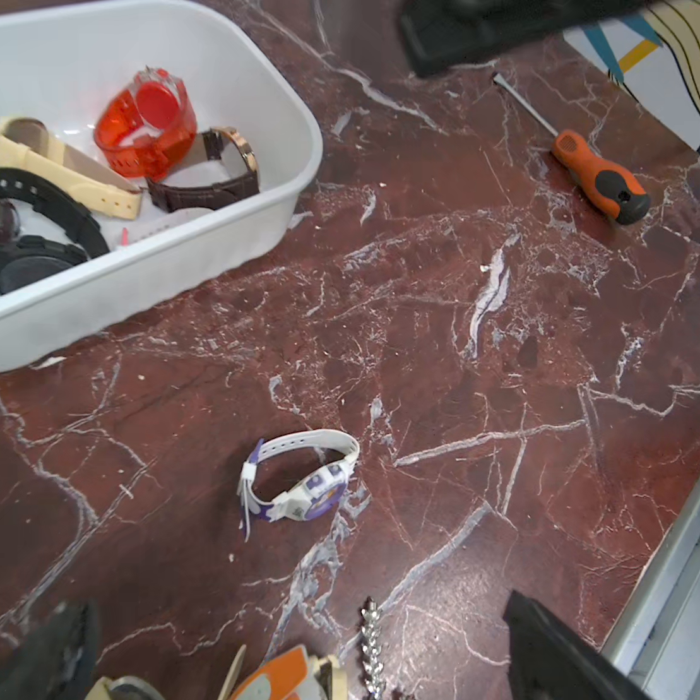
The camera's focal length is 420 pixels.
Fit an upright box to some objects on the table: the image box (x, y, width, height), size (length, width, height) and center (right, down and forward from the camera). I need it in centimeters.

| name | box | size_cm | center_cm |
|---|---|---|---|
| white purple wristwatch | [239, 429, 121, 112] | [6.6, 4.3, 3.4] | [-2.3, 6.0, 21.3] |

